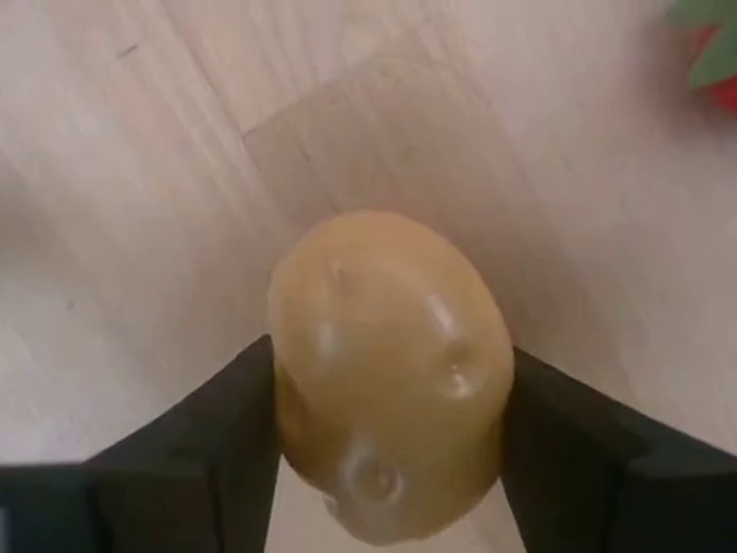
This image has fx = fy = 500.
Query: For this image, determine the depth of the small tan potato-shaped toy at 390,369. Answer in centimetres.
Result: The camera is 7.9 centimetres from the small tan potato-shaped toy at 390,369.
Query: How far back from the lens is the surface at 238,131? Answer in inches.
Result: It's roughly 4.1 inches from the lens.
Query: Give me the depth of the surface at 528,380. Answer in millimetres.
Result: The surface at 528,380 sits about 84 millimetres away.
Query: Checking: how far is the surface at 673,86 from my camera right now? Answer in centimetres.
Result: 10.0 centimetres or so.
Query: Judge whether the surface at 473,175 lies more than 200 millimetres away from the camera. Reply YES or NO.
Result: NO
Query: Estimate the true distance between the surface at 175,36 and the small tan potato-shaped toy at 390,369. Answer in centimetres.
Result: Estimated: 8.0 centimetres.
